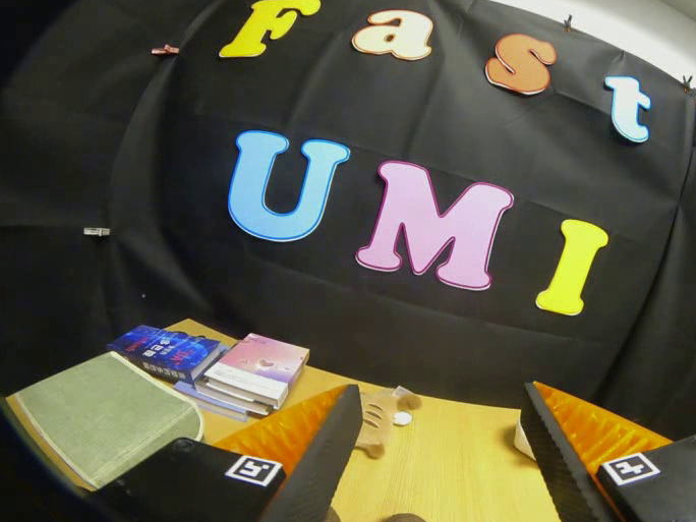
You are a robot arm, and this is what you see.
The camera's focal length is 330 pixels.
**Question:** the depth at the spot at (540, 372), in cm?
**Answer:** Around 81.5 centimeters

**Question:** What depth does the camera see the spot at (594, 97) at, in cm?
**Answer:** Around 71.1 centimeters

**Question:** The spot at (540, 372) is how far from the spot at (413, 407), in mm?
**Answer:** Around 438 millimeters

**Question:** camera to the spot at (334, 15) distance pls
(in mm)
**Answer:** Around 827 millimeters

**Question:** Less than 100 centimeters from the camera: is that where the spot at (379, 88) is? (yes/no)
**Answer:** Yes

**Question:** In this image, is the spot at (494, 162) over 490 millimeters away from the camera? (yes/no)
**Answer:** Yes

